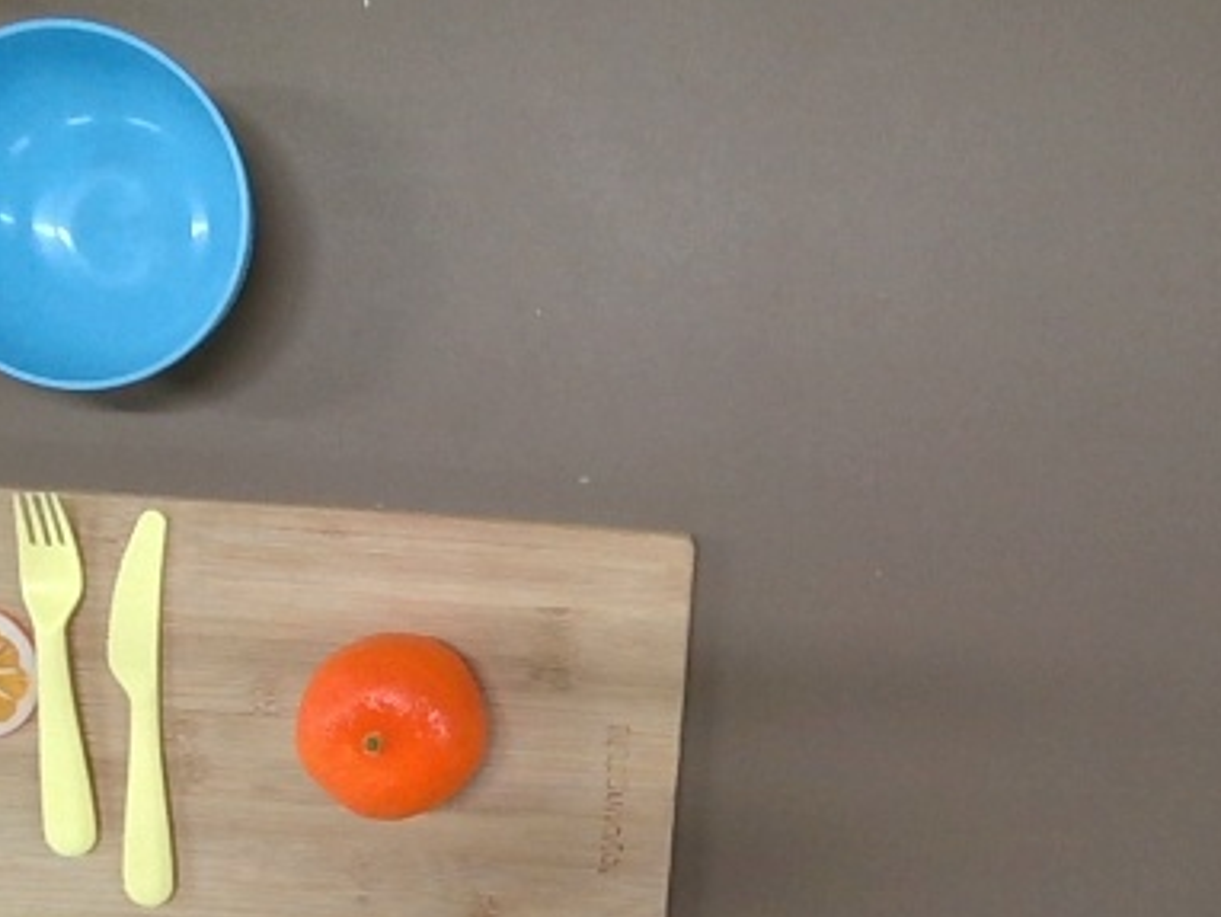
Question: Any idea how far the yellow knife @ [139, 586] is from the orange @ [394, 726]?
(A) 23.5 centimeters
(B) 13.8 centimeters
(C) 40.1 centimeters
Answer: B

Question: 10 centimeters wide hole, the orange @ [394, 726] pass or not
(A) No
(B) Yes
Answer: B

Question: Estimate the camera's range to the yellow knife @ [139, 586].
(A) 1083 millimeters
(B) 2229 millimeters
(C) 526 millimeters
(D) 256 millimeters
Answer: C

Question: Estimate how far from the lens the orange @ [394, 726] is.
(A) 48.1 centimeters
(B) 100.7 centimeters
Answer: A

